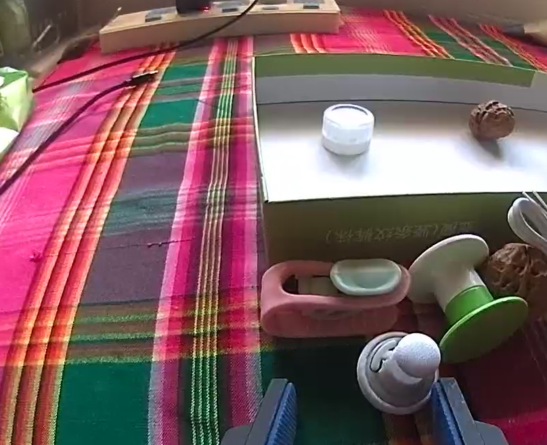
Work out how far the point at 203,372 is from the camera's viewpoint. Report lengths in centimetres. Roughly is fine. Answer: 13
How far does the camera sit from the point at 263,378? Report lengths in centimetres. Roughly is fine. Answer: 13
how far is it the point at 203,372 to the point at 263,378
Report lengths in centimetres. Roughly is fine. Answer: 2
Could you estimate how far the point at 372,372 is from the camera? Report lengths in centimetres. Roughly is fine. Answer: 11
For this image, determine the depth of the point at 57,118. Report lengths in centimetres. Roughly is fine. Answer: 28
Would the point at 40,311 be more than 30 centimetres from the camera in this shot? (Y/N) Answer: N
